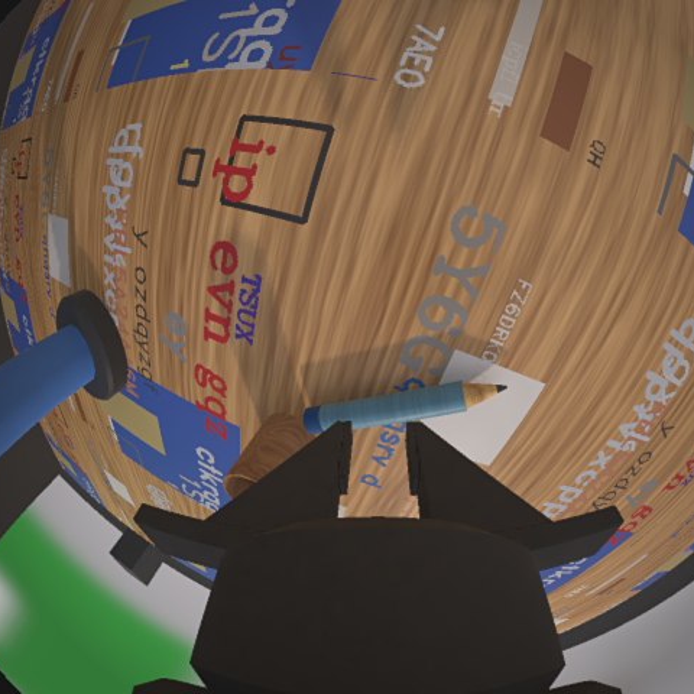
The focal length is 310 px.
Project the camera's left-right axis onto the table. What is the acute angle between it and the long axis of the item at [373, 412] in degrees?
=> approx. 20°
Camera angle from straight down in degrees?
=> approx. 29°
